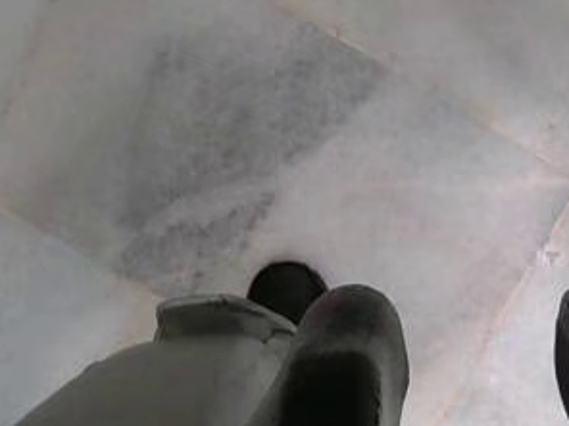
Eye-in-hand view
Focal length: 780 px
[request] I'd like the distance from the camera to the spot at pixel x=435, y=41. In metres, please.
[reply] Around 0.627 metres.
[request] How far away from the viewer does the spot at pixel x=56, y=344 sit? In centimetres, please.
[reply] Around 65.5 centimetres.
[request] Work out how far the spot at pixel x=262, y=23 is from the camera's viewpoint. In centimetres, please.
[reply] Around 64.4 centimetres.
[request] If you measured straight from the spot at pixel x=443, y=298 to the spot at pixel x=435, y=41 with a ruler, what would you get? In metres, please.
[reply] Around 0.211 metres.
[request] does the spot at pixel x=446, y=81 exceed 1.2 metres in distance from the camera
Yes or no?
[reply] No.
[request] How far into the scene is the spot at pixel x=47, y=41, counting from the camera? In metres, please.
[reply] Around 0.663 metres.
